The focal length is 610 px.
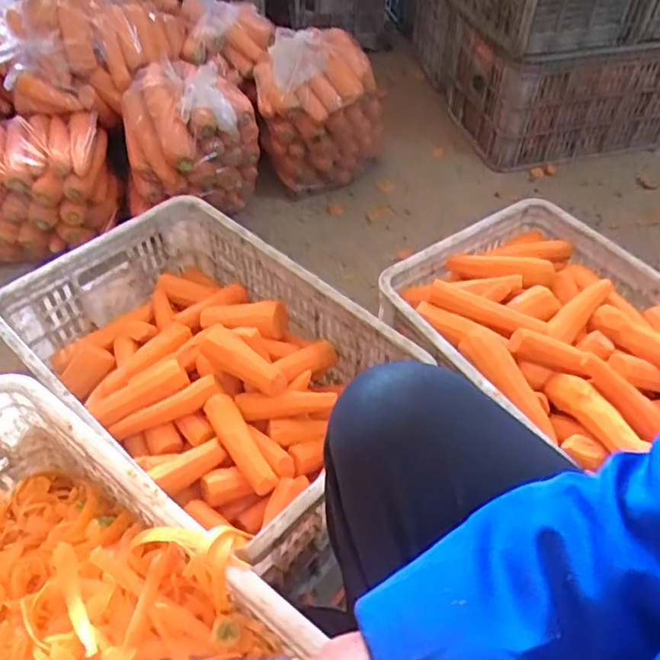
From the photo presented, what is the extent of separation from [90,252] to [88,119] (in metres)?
0.50

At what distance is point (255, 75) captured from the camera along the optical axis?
1420 millimetres

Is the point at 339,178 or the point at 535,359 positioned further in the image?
the point at 339,178

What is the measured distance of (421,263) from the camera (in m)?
0.89

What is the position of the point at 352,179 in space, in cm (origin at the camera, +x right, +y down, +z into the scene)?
(5.5, -37.0, 149.0)

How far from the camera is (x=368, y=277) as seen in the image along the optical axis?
129.6 centimetres

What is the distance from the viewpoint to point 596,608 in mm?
293

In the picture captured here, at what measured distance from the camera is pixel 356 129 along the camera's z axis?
4.552 ft

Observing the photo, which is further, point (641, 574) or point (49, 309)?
point (49, 309)

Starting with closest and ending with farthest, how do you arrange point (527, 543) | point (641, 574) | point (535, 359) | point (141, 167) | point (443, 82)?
point (641, 574), point (527, 543), point (535, 359), point (141, 167), point (443, 82)

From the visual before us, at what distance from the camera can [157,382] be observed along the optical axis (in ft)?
2.73

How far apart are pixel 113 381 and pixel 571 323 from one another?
62.9cm

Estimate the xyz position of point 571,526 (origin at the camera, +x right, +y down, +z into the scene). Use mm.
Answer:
(126, 102, 317)

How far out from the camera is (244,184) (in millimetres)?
1372

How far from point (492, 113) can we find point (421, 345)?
44.69 inches

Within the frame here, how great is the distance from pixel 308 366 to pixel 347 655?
0.55 metres

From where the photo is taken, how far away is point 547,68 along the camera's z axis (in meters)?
1.47

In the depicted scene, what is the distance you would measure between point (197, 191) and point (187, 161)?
0.221 ft

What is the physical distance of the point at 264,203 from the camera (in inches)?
56.65

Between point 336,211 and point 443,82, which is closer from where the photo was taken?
point 336,211

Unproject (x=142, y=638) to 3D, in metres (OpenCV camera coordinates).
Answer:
(-0.166, 0.273, 0.537)

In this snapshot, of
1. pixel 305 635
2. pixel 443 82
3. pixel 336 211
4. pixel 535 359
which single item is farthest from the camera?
pixel 443 82

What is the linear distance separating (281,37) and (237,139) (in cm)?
30.9
